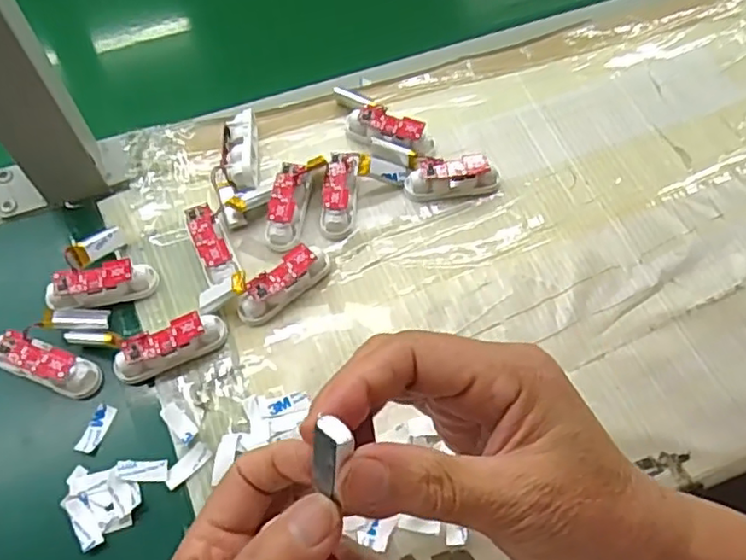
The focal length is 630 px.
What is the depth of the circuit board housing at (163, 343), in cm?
35.2
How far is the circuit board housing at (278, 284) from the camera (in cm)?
37.2
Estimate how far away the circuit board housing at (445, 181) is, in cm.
40.9
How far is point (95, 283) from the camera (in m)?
0.36
